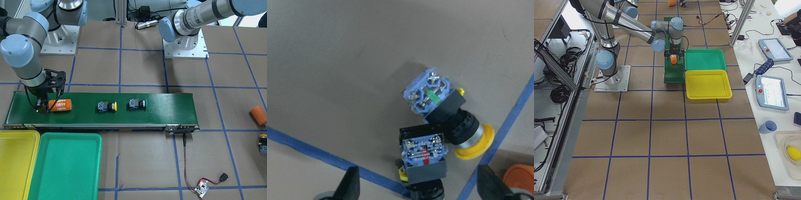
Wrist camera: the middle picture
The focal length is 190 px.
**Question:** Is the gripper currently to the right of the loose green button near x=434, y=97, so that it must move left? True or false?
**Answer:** false

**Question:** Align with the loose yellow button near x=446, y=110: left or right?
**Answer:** right

